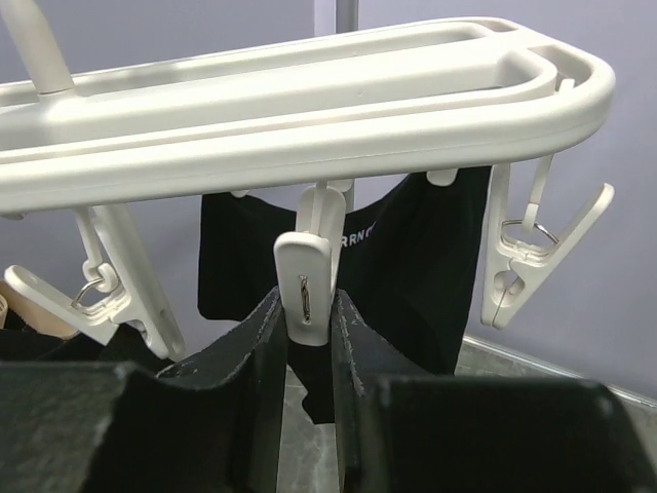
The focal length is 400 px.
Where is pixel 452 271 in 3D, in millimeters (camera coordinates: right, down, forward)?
(68, 12, 219)

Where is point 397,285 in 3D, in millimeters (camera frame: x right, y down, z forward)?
(41, 21, 232)

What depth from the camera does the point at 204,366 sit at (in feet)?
0.258

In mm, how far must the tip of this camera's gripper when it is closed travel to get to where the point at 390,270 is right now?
94

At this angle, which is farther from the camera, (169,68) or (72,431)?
(169,68)

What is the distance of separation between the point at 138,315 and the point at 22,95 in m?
0.119

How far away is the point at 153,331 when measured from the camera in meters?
0.145

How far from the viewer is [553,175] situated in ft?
1.804

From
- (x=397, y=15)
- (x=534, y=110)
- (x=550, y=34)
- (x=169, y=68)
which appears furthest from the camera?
(x=397, y=15)

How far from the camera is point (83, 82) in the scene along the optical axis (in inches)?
7.45

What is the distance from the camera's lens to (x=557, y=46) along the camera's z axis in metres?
0.118

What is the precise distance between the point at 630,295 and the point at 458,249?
1.690 feet

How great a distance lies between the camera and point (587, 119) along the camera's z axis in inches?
3.47

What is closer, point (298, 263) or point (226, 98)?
point (298, 263)

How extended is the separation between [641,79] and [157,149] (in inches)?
22.35

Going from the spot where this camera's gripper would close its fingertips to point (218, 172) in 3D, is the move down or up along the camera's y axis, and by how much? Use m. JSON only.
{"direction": "up", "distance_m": 0.036}

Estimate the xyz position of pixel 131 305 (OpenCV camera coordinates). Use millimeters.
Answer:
(-67, 19, 137)

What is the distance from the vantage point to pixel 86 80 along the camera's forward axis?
0.623 feet

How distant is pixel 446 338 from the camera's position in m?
0.232

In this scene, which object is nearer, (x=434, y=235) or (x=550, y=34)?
(x=434, y=235)

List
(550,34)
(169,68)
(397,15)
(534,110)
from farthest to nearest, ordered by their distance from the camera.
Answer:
(397,15), (550,34), (169,68), (534,110)

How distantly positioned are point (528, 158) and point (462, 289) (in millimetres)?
142

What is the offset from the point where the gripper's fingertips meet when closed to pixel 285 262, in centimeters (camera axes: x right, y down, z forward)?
(-0.6, -1.4, -3.6)

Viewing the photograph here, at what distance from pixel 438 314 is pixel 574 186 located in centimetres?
43.9

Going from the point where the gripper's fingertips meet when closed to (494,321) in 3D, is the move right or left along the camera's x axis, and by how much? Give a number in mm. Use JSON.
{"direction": "right", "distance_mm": 63}

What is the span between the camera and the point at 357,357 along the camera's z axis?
0.271 feet

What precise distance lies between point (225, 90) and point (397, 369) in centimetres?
11.1
